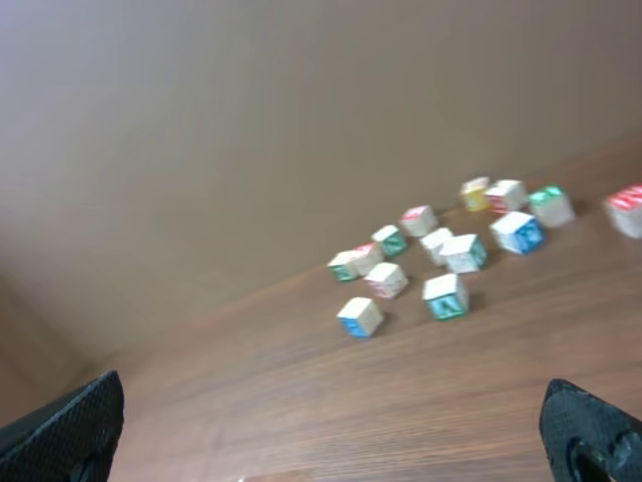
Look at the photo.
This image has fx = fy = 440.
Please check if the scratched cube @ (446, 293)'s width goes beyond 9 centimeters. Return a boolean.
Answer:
false
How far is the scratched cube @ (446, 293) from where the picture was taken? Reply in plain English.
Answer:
About 40.3 centimeters from the camera.
